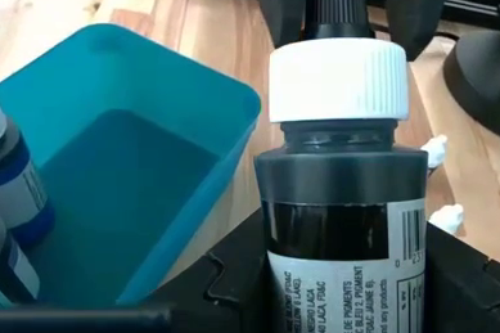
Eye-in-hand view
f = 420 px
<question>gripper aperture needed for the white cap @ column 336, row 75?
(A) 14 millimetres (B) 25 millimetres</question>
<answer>(A) 14 millimetres</answer>
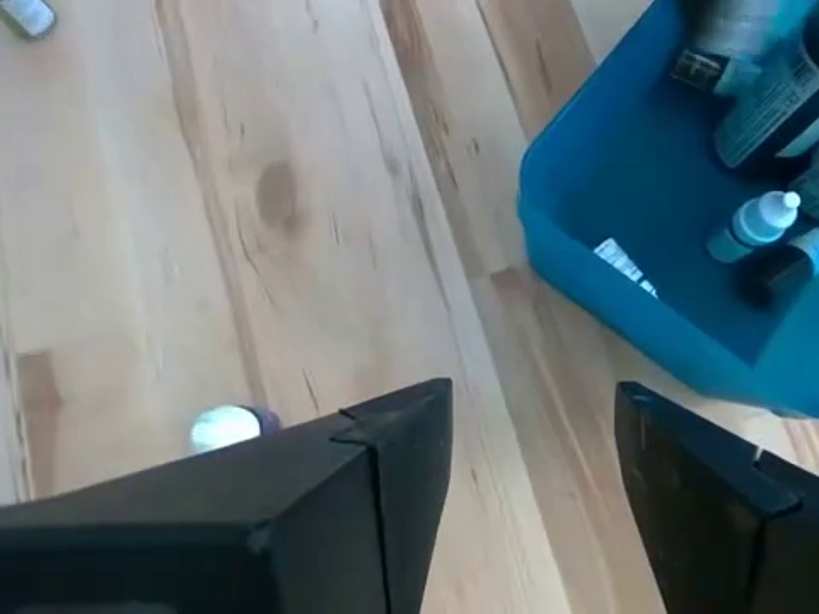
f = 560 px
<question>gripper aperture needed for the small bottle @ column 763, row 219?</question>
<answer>17 millimetres</answer>
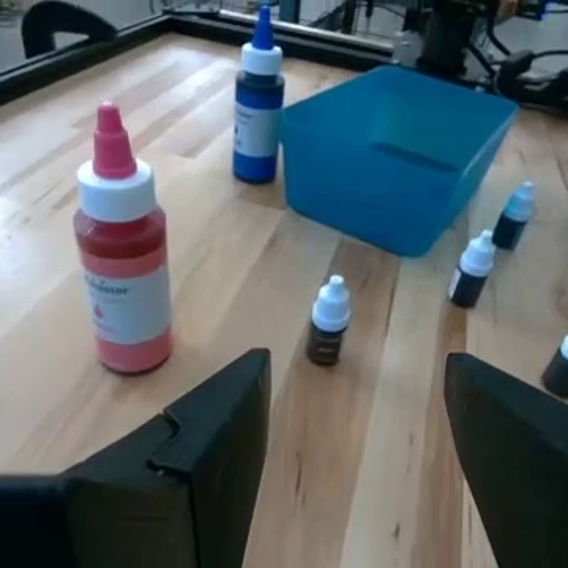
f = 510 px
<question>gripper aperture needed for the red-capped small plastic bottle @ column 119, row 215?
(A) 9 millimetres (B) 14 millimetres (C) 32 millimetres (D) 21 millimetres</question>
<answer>(C) 32 millimetres</answer>
